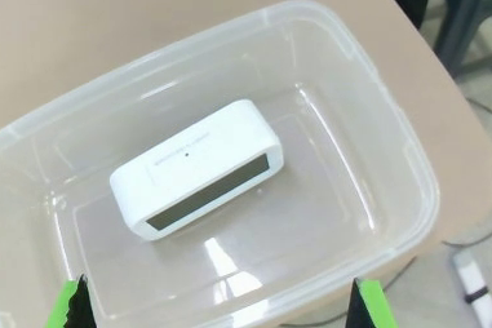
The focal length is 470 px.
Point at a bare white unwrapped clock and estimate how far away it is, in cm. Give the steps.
Position in the image: (195, 168)
Opposite edges: (121, 213), (272, 128)
Size in pixels = √((272 − 121)² + (213 − 128)²) = 173 px
Real size ≈ 13.3 cm
Distance = focal length × real size / size in pixels = 470 × 13.3 / 173 = 36.1 cm
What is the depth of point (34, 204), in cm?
43.7
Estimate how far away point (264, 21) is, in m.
0.355
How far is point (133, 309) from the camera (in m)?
0.397
